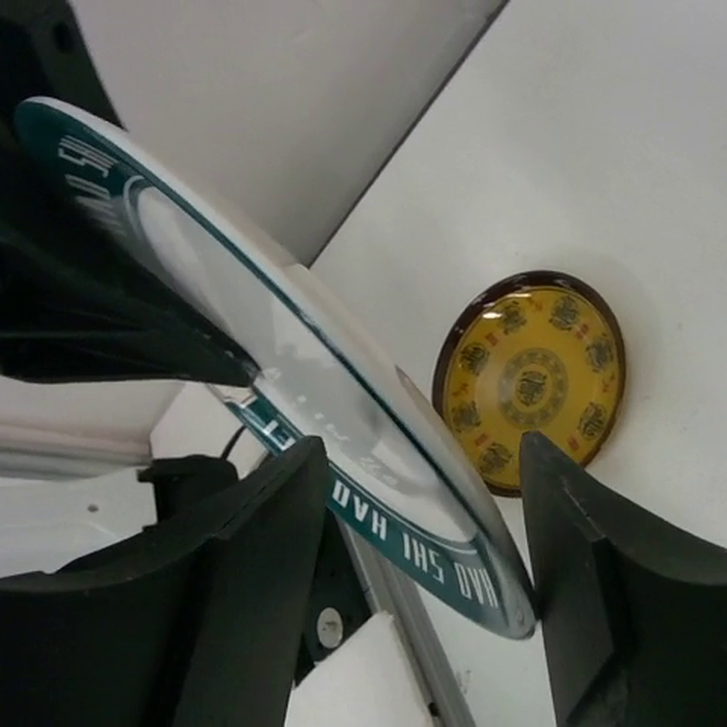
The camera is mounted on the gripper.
Looking down the gripper's axis, the fingertips are behind the plate located at (291, 365) by 5 cm.
Relative to the gripper, the plate located at (291, 365) is on the left.
